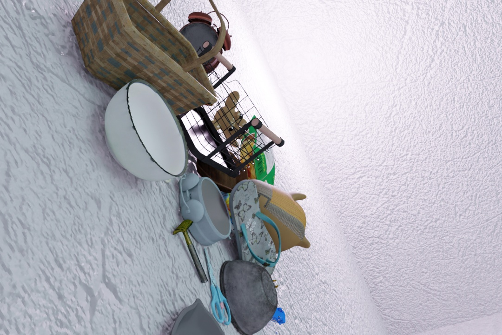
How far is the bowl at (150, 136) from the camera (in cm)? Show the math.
Edges: (145, 81), (146, 180)
Actual size ≈ 14.5 cm
Size in the image = √((146 - 145)² + (180 - 81)²) = 99 px
Focal length ≈ 430 px
Depth = focal length × actual size / size in the image = 430 × 14.5 / 99 = 63.0 cm
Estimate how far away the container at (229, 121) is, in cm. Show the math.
Edges: (218, 53), (280, 146)
Actual size ≈ 22.4 cm
Size in the image = √((280 - 218)² + (146 - 53)²) = 112 px
Depth = focal length × actual size / size in the image = 430 × 22.4 / 112 = 86.0 cm
